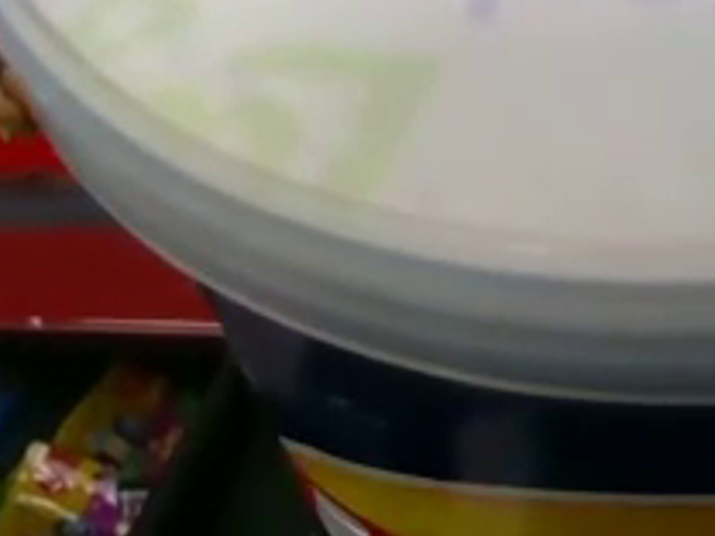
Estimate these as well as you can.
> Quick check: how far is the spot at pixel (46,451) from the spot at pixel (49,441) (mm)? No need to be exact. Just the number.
11
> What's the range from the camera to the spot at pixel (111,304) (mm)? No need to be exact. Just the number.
427
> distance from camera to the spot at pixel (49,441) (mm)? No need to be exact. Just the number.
883
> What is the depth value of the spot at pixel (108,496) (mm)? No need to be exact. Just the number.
843
